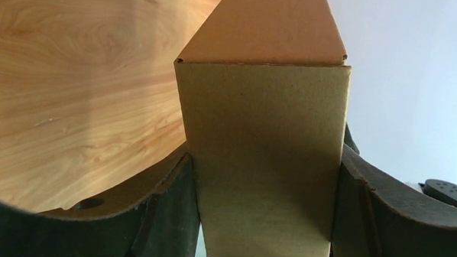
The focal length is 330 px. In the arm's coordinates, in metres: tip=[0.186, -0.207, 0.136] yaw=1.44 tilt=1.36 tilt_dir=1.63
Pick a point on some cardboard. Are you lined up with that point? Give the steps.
Cardboard: pixel (263, 72)
Where the gripper would land if lowered vertically: (11, 91)
Error right in the image ≈ -0.028 m (measured in the arm's xy plane; from this camera angle, the point appears right of the landing spot)
Error up in the image ≈ 0.056 m
Image right, in the arm's axes = (cos(yaw), sin(yaw)) = (cos(1.44), sin(1.44)) = (0.130, 0.991)
Image up, in the arm's axes = (-sin(yaw), cos(yaw)) = (-0.991, 0.130)
Move = error right * image right + error up * image up = -0.028 * (0.130, 0.991) + 0.056 * (-0.991, 0.130) = (-0.059, -0.020) m
Target = tip + move = (0.186, -0.207) + (-0.059, -0.020) = (0.127, -0.227) m
Distance to move = sqrt((-0.059)^2 + (-0.020)^2) = 0.062 m
Lined up (within 0.02 m)? 0.062 >= 0.02, so no
